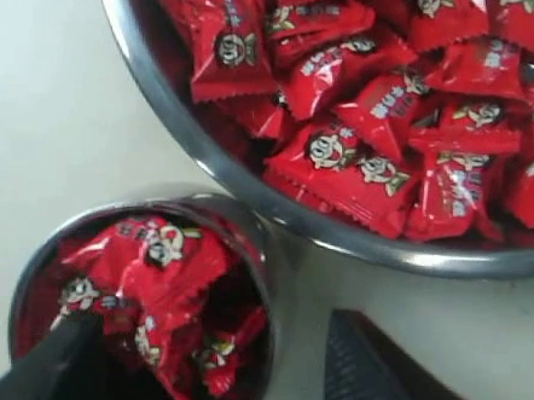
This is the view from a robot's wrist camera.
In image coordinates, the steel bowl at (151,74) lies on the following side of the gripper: left.
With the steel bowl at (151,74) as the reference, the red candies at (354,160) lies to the right in the picture.
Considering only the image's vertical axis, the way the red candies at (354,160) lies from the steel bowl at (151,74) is down.
